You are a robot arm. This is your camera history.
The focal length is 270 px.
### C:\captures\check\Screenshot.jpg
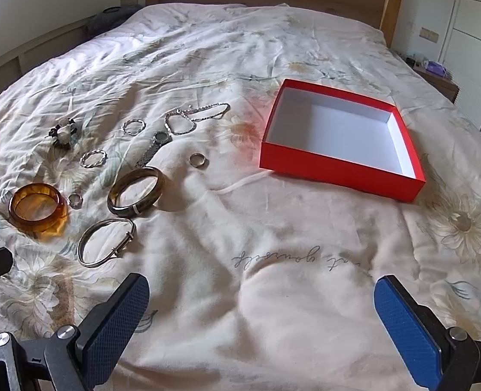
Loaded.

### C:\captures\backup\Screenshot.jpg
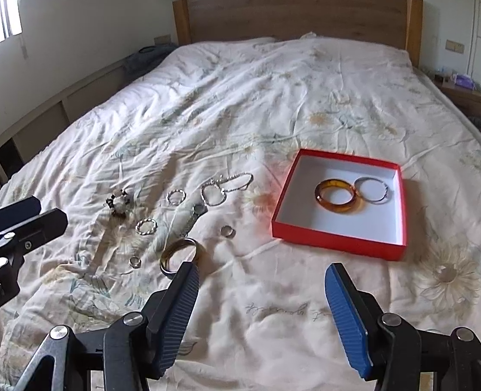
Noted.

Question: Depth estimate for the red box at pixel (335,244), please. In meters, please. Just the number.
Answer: 0.363

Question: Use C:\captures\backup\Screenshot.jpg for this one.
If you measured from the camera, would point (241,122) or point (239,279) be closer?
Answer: point (239,279)

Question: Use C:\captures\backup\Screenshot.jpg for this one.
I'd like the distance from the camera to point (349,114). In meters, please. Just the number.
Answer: 0.713

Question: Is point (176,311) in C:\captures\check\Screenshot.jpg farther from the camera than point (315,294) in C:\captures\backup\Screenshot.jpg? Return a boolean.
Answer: False

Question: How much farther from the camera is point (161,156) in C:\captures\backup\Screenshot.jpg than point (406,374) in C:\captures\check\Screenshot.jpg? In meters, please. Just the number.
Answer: 0.470

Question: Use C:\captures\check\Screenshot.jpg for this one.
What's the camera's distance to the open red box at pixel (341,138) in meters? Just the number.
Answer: 0.373

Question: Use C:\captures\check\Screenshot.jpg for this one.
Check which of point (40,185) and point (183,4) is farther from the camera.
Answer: point (183,4)

